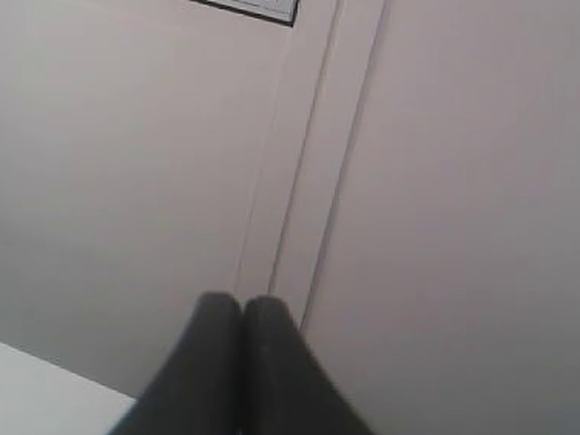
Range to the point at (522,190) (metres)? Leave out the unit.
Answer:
0.931
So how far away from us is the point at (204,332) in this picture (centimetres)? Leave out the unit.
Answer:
10.3
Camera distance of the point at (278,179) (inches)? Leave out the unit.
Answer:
40.3
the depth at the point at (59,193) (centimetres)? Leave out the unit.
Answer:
114.3
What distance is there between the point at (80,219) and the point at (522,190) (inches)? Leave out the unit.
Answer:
24.9
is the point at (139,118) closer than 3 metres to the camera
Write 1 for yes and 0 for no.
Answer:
1
